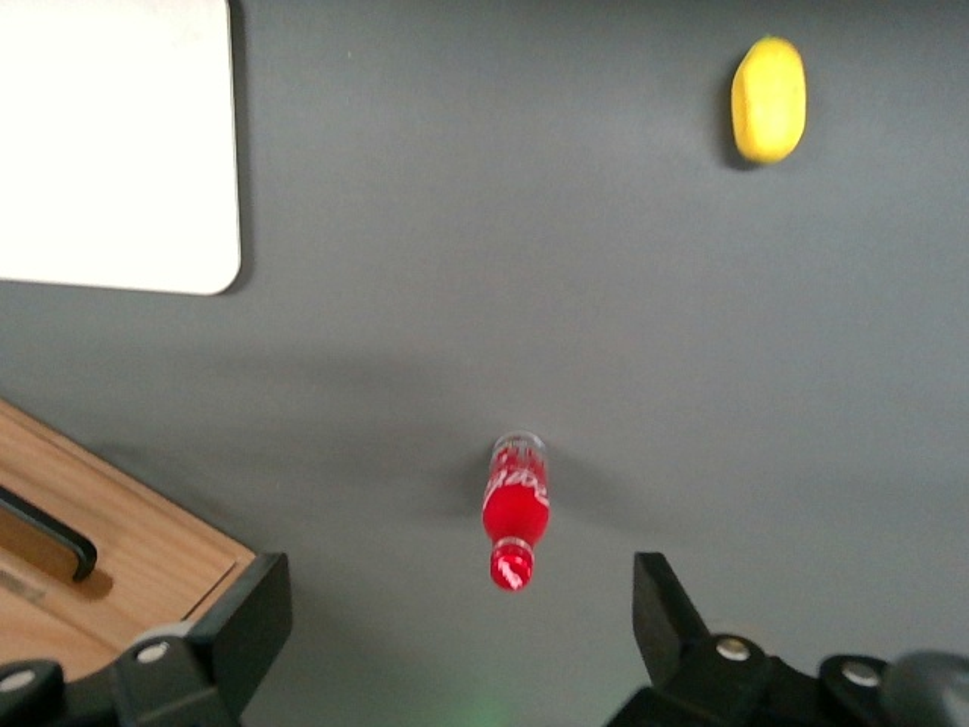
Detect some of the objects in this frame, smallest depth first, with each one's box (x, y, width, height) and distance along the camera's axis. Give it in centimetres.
red soda bottle: [483, 432, 67, 159], 42.4 cm
yellow oval object: [731, 36, 76, 128], 42.5 cm
white rectangular board: [0, 0, 239, 294], 50.0 cm
wooden drawer box: [0, 401, 254, 279], 51.1 cm

